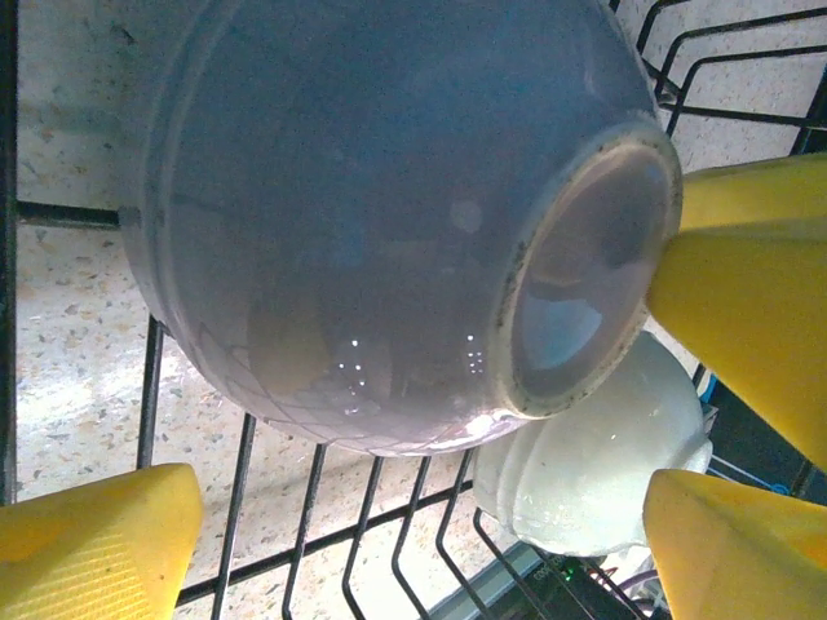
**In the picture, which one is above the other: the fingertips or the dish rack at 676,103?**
the dish rack at 676,103

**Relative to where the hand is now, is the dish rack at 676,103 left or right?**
right

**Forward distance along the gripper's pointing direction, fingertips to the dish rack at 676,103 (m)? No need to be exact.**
0.21 m

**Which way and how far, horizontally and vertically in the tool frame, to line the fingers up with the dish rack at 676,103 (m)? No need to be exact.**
right by 0.13 m, up by 0.05 m

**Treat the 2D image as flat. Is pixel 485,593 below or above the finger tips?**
below

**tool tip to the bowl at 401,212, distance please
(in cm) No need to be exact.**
5 cm

